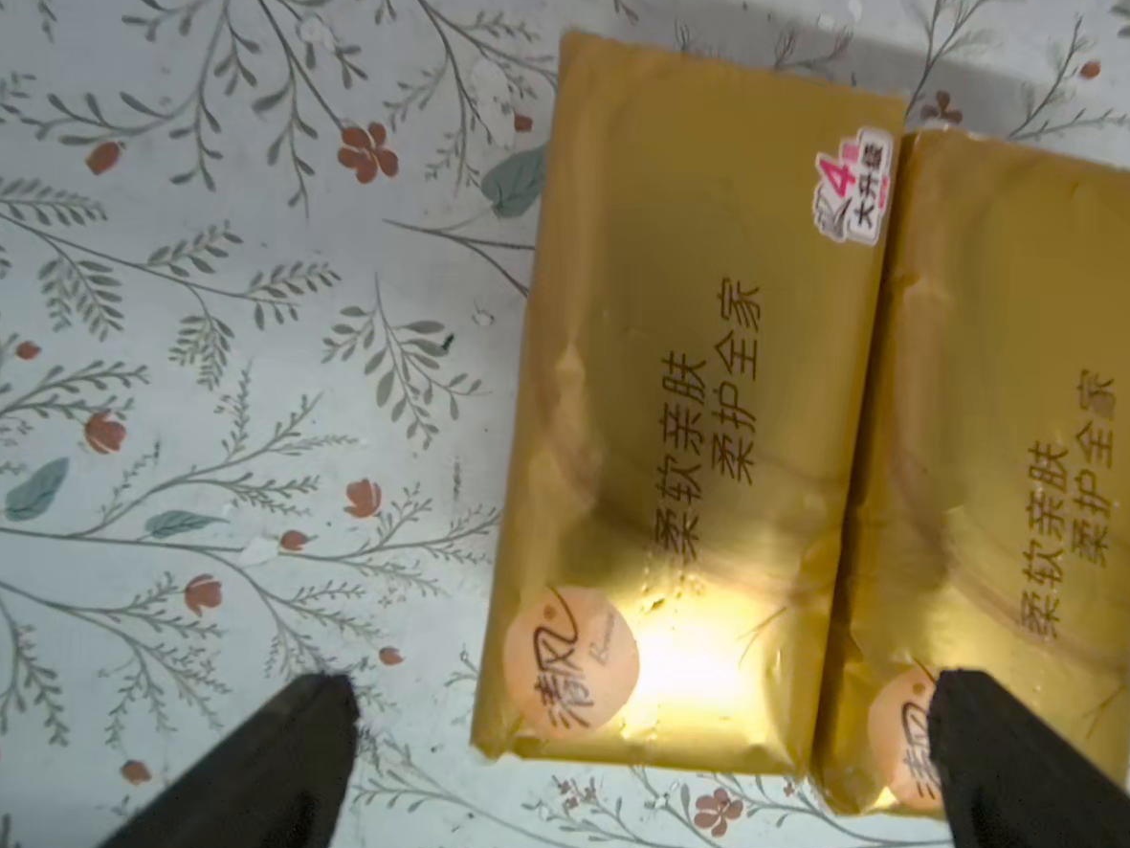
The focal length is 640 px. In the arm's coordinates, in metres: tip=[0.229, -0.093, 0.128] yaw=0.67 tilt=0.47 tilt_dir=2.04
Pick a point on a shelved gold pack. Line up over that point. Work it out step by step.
Shelved gold pack: at (699, 314)
Where the gripper would land: (640, 592)
Error right in the picture ~ 0.013 m
Error up in the picture ~ 0.056 m
Picture right, in the arm's axes = (cos(yaw), sin(yaw)) = (cos(0.67), sin(0.67)) = (0.784, 0.621)
Picture up, in the arm's axes = (-sin(yaw), cos(yaw)) = (-0.621, 0.784)
Move = error right * picture right + error up * picture up = 0.013 * (0.784, 0.621) + 0.056 * (-0.621, 0.784) = (-0.025, 0.052) m
Goal = tip + move = (0.229, -0.093) + (-0.025, 0.052) = (0.204, -0.041) m
Distance to move = sqrt((-0.025)**2 + 0.052**2) = 0.058 m
Already lined up (within 0.02 m)? 0.058 >= 0.02, so no
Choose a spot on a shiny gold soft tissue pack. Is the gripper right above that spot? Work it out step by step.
Shiny gold soft tissue pack: at (732, 190)
Where the gripper would land: (640, 592)
Error right in the picture ~ 0.021 m
Error up in the picture ~ 0.081 m
Picture right, in the arm's axes = (cos(yaw), sin(yaw)) = (cos(0.67), sin(0.67)) = (0.784, 0.621)
Picture up, in the arm's axes = (-sin(yaw), cos(yaw)) = (-0.621, 0.784)
Move = error right * picture right + error up * picture up = 0.021 * (0.784, 0.621) + 0.081 * (-0.621, 0.784) = (-0.034, 0.077) m
Goal = tip + move = (0.229, -0.093) + (-0.034, 0.077) = (0.195, -0.016) m
Distance to move = sqrt((-0.034)**2 + 0.077**2) = 0.084 m
Lined up (within 0.02 m)? 0.084 >= 0.02, so no
